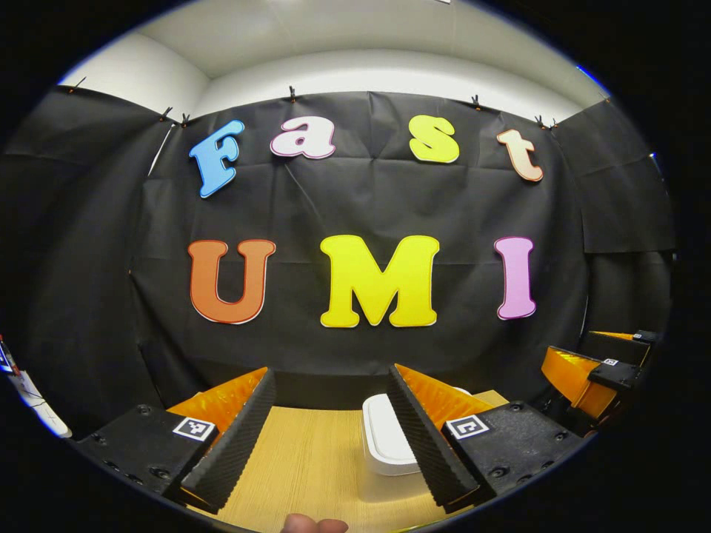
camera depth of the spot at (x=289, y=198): 652 mm.
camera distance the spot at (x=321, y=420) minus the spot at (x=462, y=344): -100 mm.
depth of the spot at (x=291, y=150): 670 mm.
